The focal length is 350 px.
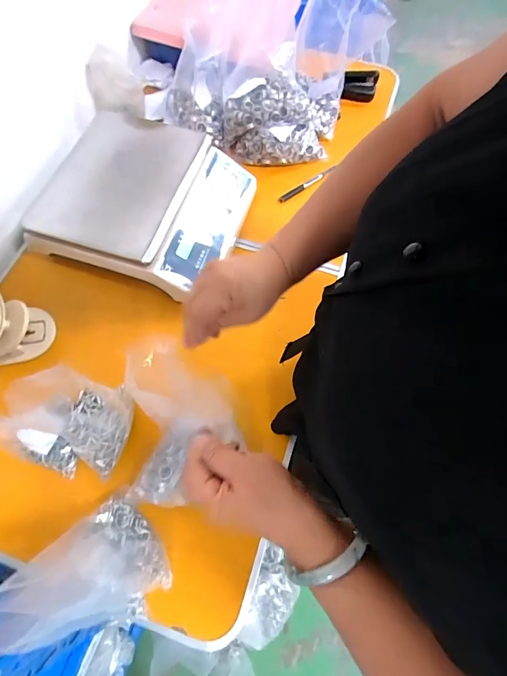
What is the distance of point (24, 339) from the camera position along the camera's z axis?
589 millimetres

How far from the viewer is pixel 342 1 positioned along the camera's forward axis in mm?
629

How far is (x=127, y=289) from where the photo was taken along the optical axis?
0.646m

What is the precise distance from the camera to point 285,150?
0.713m

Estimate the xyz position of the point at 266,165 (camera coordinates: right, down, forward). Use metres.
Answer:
(0.029, -0.367, 0.743)

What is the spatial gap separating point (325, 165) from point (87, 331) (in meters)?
0.603

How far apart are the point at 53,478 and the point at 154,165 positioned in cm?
52.7

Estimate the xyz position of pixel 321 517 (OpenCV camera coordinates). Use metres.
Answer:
(0.050, 0.133, 0.259)

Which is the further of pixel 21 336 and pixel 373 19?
pixel 373 19

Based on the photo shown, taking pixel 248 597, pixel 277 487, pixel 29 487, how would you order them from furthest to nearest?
pixel 29 487, pixel 248 597, pixel 277 487

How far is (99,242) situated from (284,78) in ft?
1.572

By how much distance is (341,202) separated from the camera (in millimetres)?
323

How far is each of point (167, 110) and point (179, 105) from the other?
3.6 cm

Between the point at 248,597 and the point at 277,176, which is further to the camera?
the point at 277,176

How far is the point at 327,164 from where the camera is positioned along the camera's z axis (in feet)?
2.527

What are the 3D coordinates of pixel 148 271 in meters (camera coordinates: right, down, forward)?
(-0.166, -0.106, 0.554)

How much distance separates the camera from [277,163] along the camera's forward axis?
0.738 meters

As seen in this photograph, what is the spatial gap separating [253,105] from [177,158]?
20.5cm

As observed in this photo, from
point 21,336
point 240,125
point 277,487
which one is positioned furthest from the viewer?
point 240,125

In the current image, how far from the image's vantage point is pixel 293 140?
0.701 metres

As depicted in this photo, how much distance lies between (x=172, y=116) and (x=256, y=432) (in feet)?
2.311

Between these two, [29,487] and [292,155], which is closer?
[29,487]

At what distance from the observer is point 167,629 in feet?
1.438
